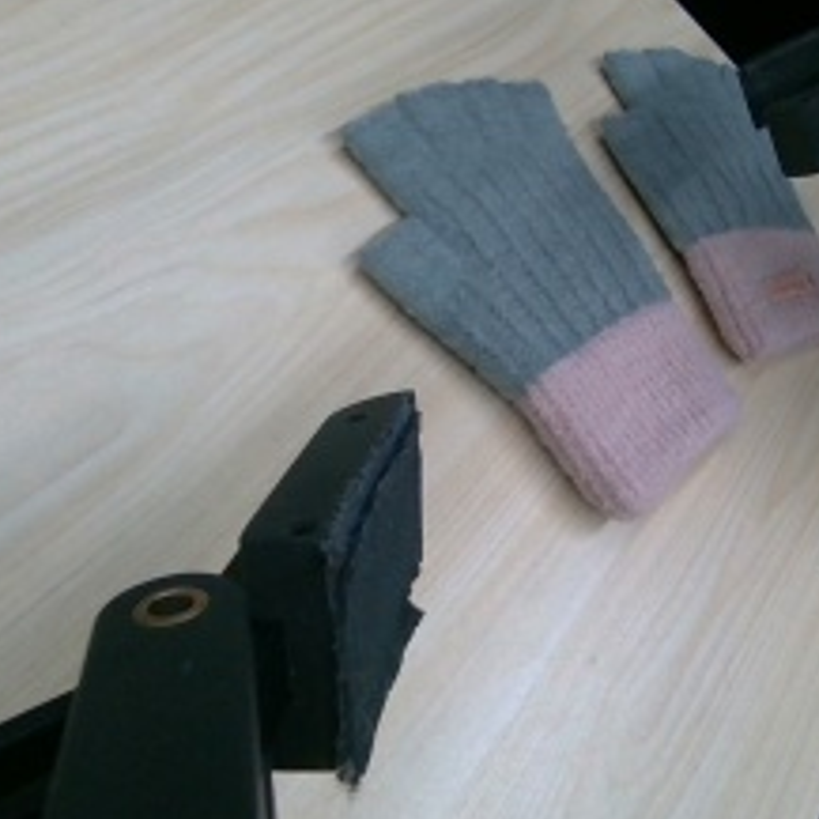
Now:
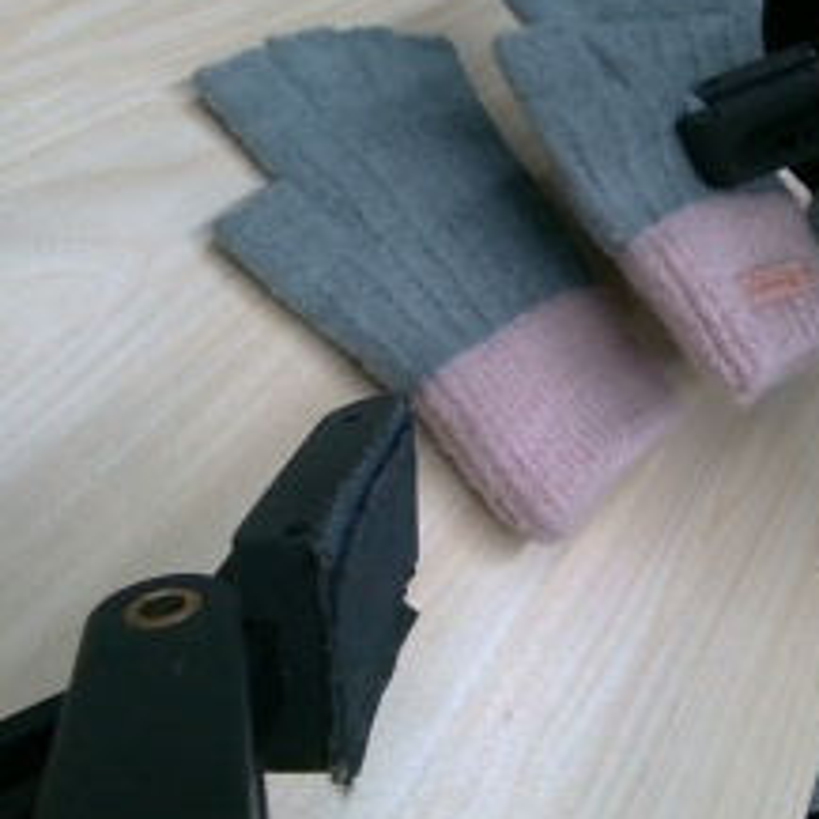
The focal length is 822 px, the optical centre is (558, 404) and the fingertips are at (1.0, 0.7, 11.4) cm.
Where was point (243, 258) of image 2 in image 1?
[383, 282]
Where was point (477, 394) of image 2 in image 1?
[571, 396]
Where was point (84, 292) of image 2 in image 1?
[265, 312]
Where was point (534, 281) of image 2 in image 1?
[616, 299]
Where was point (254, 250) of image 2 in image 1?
[392, 276]
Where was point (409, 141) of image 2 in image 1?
[512, 178]
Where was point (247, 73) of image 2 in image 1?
[382, 125]
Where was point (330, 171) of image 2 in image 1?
[449, 207]
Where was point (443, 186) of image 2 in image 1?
[541, 217]
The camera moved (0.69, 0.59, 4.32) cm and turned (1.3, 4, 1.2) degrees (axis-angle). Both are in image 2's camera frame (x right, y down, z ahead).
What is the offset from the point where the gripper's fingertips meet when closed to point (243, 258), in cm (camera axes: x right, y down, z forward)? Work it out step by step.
Match in image 1: (383, 282)
Lens distortion: small
Corrected for the turn = (383, 282) rotated by (-1.3, -4, -1.2) degrees = (320, 303)
Shift in x = 320 − 243 = 77 px
Pixels from centre = 320 − 558 = -238 px
Depth = (focal length × move right − pixels from centre × move ahead) ÷ shift = (822 × 0.69 − (-238) × 4.32) ÷ 77 = (567.18 − (-1028.16)) ÷ 77 = 1595.34 ÷ 77 = 20.7 cm
Right of the camera = (x − centre x) × depth ÷ focal length = (243 − 558) × 20.7 ÷ 822 = -7.9 cm
Down from the camera = (y − centre y) × depth ÷ focal length = (258 − 404) × 20.7 ÷ 822 = -3.7 cm
Offset = (right, down, depth) − fingertips = (-7.9, -3.7, 20.7) − (1.0, 0.7, 11.4) = (-8.9, -4.4, 9.3) cm
Would closing now pinch that exact spot? no
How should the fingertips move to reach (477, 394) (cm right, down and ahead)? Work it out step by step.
Match in image 1: (571, 396)
Lens distortion: small
Corrected for the turn = (571, 396) rotated by (-1.3, -4, -1.2) degrees = (514, 415)
Shift in x = 514 − 477 = 37 px
Pixels from centre = 514 − 558 = -44 px
Depth = (focal length × move right − pixels from centre × move ahead) ÷ shift = (822 × 0.69 − (-44) × 4.32) ÷ 37 = (567.18 − (-190.08)) ÷ 37 = 757.26 ÷ 37 = 20.5 cm
Right of the camera = (x − centre x) × depth ÷ focal length = (477 − 558) × 20.5 ÷ 822 = -2.0 cm
Down from the camera = (y − centre y) × depth ÷ focal length = (394 − 404) × 20.5 ÷ 822 = -0.2 cm
Offset = (right, down, depth) − fingertips = (-2.0, -0.2, 20.5) − (1.0, 0.7, 11.4) = (-3.0, -0.9, 9.1) cm
Would closing now pinch that exact spot? no
